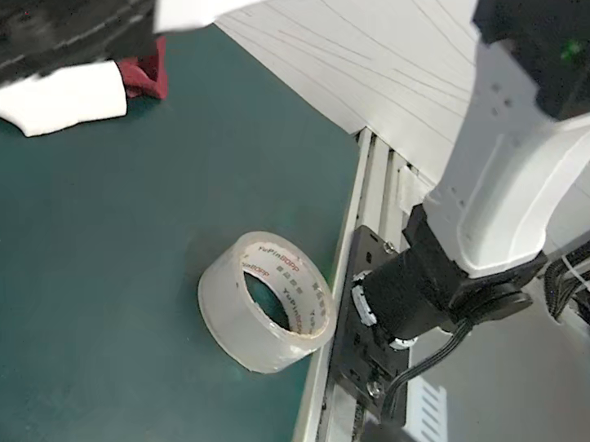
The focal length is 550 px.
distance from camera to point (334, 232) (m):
0.654
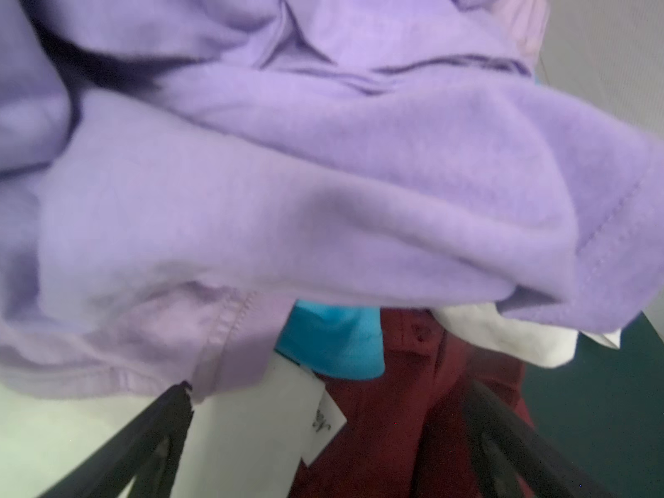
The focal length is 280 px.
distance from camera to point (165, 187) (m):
0.058
